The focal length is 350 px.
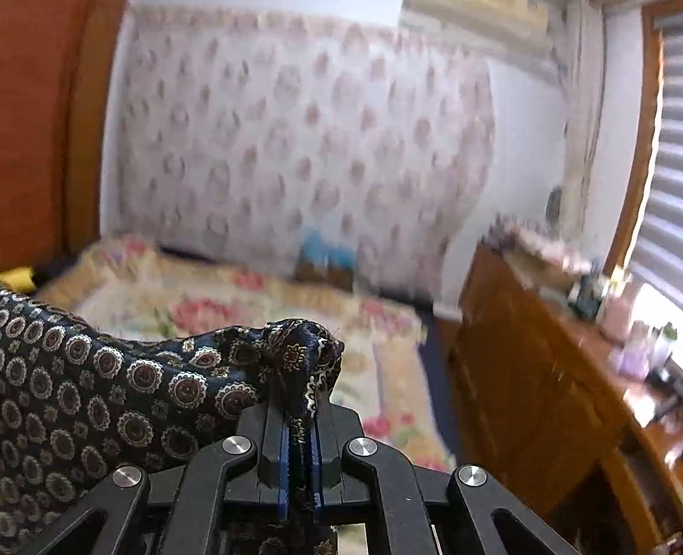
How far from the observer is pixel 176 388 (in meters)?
0.092

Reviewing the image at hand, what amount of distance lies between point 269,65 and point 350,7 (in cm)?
57.2

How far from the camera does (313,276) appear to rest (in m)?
1.786

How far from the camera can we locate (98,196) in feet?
5.952

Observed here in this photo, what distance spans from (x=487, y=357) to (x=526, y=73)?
1612 mm

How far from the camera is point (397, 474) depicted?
0.211ft

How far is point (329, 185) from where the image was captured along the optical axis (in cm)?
192.2

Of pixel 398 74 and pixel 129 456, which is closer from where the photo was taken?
pixel 129 456

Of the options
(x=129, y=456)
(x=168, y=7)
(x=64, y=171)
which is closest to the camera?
(x=129, y=456)

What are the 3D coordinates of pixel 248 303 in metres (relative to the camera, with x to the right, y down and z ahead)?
(-0.327, 0.090, 1.213)

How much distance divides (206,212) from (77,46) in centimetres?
125.1

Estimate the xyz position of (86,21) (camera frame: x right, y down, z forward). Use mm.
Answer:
(-922, -1001, 810)

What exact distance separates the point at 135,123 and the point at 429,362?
2061 millimetres

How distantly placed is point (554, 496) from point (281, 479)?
1.212 m

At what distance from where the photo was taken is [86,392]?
0.092 m

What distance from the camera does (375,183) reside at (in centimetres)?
190.1

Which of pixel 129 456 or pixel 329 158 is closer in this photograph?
pixel 129 456

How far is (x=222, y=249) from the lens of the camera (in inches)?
80.34

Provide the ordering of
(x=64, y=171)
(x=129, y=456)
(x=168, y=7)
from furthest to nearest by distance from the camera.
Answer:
(x=168, y=7) → (x=64, y=171) → (x=129, y=456)

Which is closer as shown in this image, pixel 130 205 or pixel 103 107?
pixel 103 107

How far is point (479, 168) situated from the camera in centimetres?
182.4

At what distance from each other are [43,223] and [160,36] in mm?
1380

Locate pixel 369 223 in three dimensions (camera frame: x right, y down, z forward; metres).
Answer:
(0.162, -0.300, 1.972)
